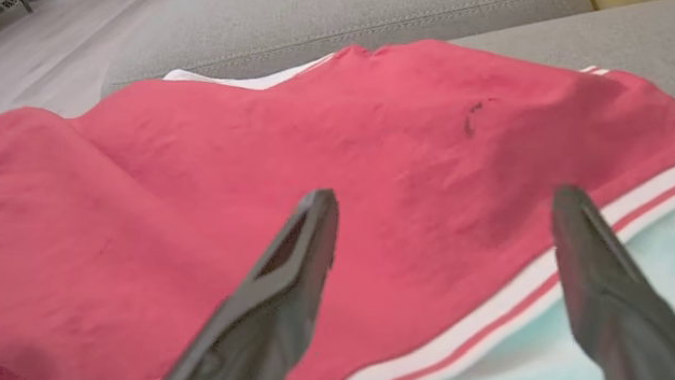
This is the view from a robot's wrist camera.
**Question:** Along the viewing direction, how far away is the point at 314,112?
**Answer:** 24 cm

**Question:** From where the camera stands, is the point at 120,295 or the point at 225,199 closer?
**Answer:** The point at 120,295

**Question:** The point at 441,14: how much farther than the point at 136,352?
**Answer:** 32 cm

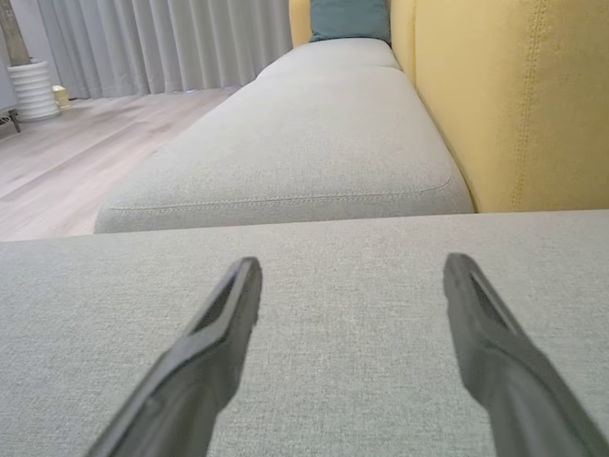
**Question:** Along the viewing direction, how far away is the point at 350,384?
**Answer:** 24 cm

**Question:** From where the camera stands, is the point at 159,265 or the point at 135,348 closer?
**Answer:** The point at 135,348

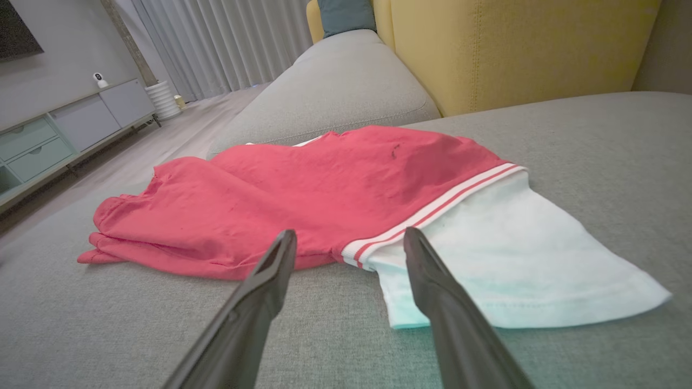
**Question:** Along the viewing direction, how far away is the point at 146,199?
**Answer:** 31 cm

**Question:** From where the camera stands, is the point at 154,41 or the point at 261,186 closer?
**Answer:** The point at 261,186

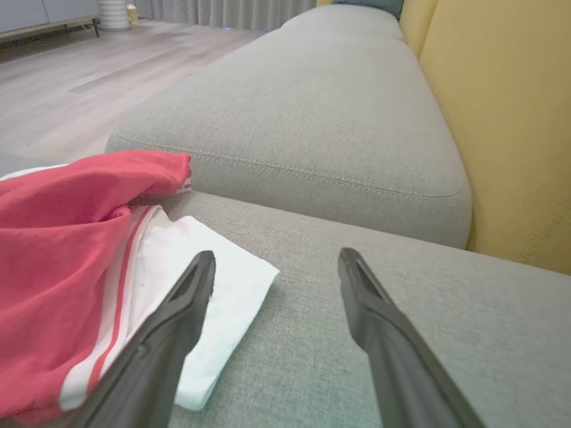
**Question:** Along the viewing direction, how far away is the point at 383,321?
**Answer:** 8 cm

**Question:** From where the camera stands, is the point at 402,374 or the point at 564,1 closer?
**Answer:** The point at 402,374

